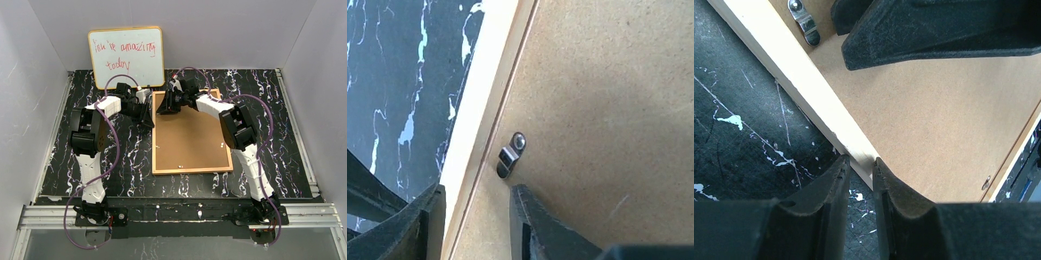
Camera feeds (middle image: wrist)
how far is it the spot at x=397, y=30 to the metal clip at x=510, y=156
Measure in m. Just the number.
0.125
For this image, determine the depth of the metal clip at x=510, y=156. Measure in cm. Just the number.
15.3
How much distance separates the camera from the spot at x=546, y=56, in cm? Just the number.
13.5
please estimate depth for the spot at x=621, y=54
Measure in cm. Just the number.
11.4
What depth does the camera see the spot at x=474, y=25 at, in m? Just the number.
0.174
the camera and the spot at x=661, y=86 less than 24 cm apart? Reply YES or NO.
YES
